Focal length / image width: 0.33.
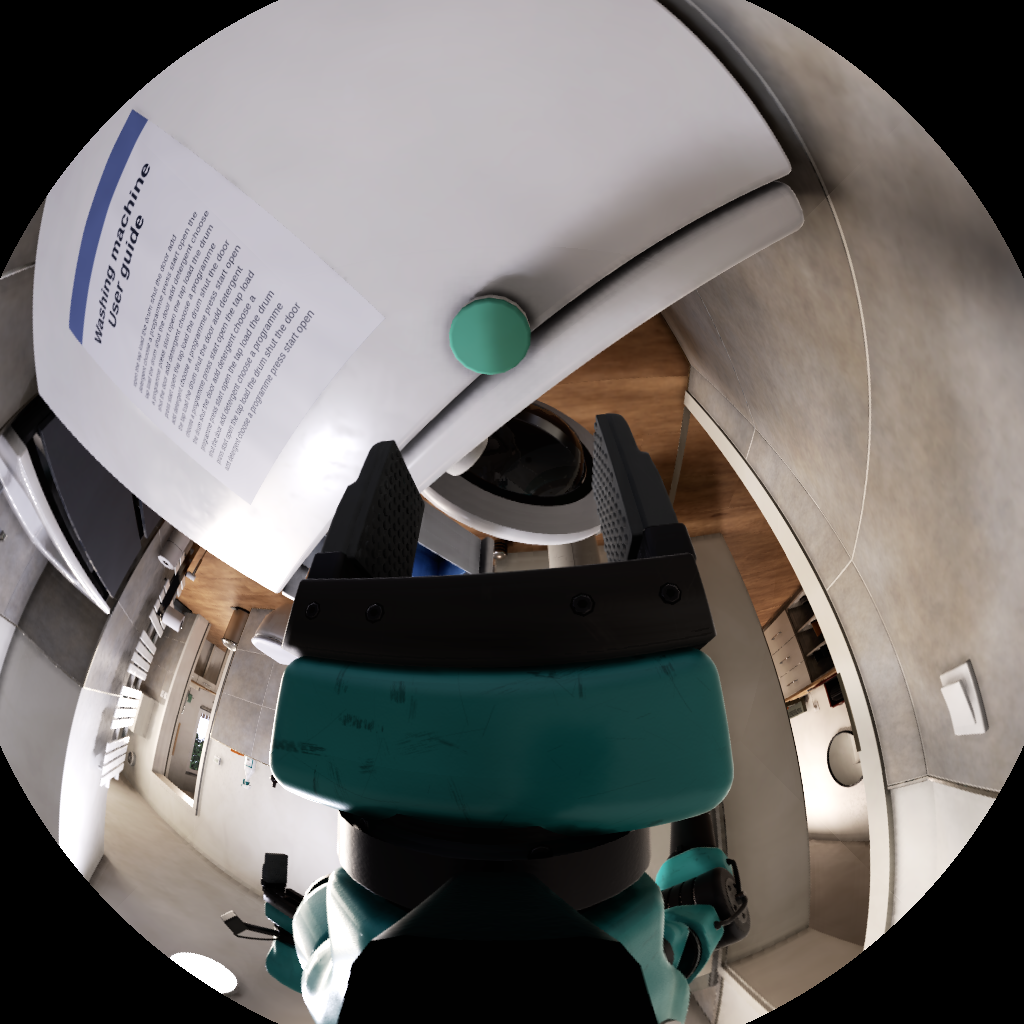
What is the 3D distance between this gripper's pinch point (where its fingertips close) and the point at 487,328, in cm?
6.4

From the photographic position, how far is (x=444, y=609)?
0.214 ft

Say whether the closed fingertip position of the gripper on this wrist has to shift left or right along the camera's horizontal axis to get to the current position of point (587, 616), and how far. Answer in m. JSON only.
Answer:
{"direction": "right", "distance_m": 0.019}

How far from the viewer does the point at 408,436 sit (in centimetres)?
19.6

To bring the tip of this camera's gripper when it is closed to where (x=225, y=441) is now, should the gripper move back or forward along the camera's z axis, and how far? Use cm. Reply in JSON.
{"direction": "forward", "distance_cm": 5.8}

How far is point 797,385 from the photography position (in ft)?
1.076

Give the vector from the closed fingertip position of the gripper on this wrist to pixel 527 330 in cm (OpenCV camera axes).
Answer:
(1.2, -6.3, 0.7)

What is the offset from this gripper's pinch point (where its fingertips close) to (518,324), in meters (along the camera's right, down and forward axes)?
(0.008, -0.065, 0.005)

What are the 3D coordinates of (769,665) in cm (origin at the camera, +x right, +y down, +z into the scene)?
(105.9, 63.1, 101.2)

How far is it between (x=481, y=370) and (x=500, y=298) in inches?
1.42

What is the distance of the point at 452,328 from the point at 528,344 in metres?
0.035

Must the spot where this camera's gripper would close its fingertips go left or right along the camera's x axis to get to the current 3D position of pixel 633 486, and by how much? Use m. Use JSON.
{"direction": "right", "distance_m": 0.038}

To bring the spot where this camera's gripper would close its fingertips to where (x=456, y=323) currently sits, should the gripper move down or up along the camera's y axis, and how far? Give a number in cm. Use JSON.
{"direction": "up", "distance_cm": 6.5}

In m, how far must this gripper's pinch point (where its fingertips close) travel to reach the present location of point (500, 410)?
0.070

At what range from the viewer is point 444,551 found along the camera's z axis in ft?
1.183

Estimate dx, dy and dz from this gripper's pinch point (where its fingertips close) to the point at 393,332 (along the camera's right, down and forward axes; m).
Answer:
(-0.056, -0.073, 0.020)

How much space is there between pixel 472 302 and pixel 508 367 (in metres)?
0.036

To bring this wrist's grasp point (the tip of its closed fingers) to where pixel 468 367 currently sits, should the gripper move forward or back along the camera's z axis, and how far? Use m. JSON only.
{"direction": "forward", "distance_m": 0.020}

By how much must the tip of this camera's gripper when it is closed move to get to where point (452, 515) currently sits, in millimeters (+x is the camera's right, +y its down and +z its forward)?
(-83, 24, 363)

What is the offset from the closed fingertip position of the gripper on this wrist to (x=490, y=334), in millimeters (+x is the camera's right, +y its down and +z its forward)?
(-5, -61, 9)
